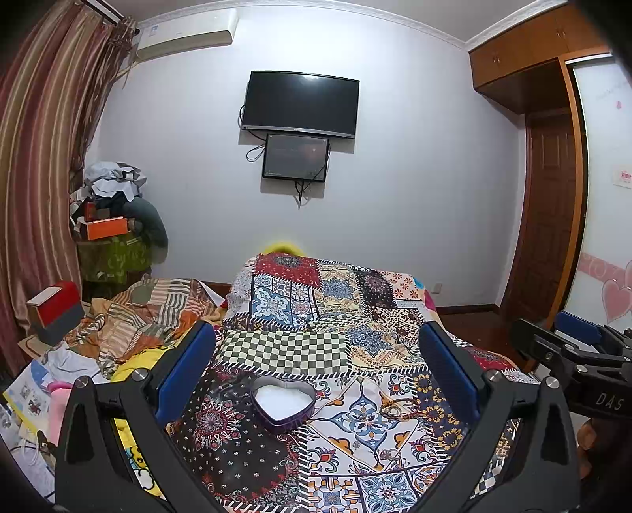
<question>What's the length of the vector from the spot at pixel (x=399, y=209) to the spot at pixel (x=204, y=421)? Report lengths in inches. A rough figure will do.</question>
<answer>Best guess: 66 inches.</answer>
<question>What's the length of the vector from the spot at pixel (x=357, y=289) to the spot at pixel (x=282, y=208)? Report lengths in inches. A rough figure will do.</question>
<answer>Best guess: 35 inches.</answer>
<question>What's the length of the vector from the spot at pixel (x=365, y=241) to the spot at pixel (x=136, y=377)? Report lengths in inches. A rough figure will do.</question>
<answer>Best guess: 66 inches.</answer>
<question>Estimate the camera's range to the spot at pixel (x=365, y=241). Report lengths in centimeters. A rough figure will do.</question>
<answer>169 centimeters.</answer>
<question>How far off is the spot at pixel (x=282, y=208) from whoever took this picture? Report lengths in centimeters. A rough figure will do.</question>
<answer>Somewhere near 158 centimeters.</answer>
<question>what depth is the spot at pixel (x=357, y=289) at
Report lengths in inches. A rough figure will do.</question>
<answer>Approximately 35 inches.</answer>
